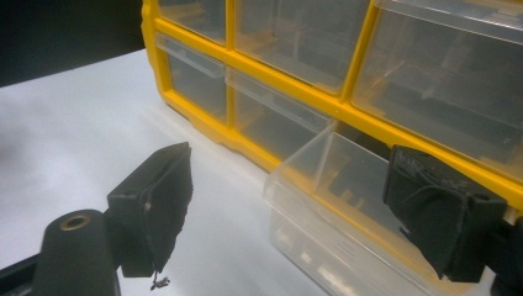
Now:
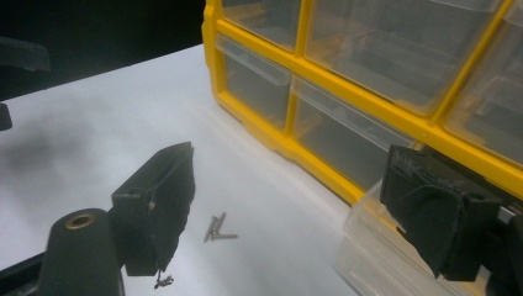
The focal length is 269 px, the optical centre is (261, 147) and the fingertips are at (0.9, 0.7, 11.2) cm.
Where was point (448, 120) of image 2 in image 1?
[354, 97]
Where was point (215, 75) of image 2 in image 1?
[159, 74]
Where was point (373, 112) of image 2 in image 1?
[296, 96]
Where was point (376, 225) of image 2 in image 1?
[297, 190]
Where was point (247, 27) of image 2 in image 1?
[184, 25]
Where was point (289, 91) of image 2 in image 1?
[225, 83]
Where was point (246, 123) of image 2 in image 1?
[192, 120]
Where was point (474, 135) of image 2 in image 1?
[376, 108]
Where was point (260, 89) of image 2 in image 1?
[202, 84]
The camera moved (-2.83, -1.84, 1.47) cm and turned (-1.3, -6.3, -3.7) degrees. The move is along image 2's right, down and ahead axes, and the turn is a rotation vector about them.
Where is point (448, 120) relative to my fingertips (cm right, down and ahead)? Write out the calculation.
In image 1: (354, 97)
Lens distortion: small
Corrected for the turn = (354, 97) rotated by (1.3, 6.3, 3.7) degrees = (393, 96)
Disparity in x = 393 - 448 = -55 px
Pixels from centre = 393 - 261 = 132 px
Depth = (focal length * move right - pixels from centre * move ahead) / disparity = (269 * (-2.83) - 132 * 1.47) / (-55) = (-761.27 - 194.04) / (-55) = -955.31 / (-55) = 17.4 cm
Right of the camera = (x - centre x) * depth / focal length = (448 - 261) * 17.4 / 269 = 12.1 cm
Down from the camera = (y - centre y) * depth / focal length = (120 - 147) * 17.4 / 269 = -1.7 cm
From the fingertips = (right, down, depth) - fingertips = (12.1, -1.7, 17.4) - (0.9, 0.7, 11.2) = (11.2, -2.4, 6.2) cm
Would closing now pinch that exact spot? no
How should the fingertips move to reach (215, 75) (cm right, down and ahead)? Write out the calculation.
In image 1: (159, 74)
Lens distortion: small
Corrected for the turn = (159, 74) rotated by (1.3, 6.3, 3.7) degrees = (196, 65)
Disparity in x = 196 - 215 = -19 px
Pixels from centre = 196 - 261 = -65 px
Depth = (focal length * move right - pixels from centre * move ahead) / disparity = (269 * (-2.83) - (-65) * 1.47) / (-19) = (-761.27 - (-95.55)) / (-19) = -665.72 / (-19) = 35.0 cm
Right of the camera = (x - centre x) * depth / focal length = (215 - 261) * 35.0 / 269 = -6.0 cm
Down from the camera = (y - centre y) * depth / focal length = (75 - 147) * 35.0 / 269 = -9.4 cm
From the fingertips = (right, down, depth) - fingertips = (-6.0, -9.4, 35.0) - (0.9, 0.7, 11.2) = (-6.9, -10.1, 23.8) cm
Would closing now pinch that exact spot? no
